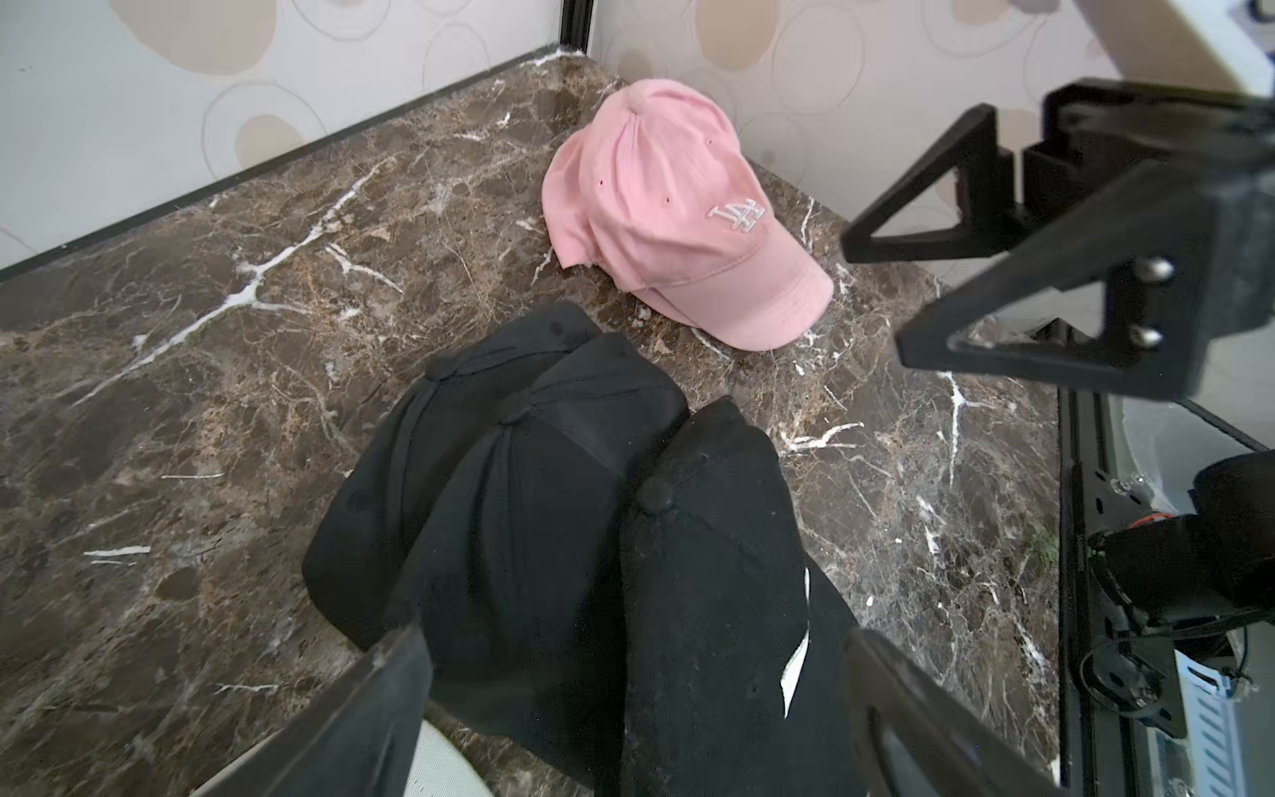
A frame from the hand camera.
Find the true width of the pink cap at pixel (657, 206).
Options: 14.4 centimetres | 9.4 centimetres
14.4 centimetres
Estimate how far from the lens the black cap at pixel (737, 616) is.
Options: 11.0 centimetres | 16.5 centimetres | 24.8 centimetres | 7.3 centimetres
16.5 centimetres
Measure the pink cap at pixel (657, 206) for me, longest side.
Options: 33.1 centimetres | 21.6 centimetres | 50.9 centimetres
21.6 centimetres
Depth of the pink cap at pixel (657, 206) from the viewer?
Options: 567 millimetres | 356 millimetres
356 millimetres
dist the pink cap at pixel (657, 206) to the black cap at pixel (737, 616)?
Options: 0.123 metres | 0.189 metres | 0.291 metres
0.291 metres
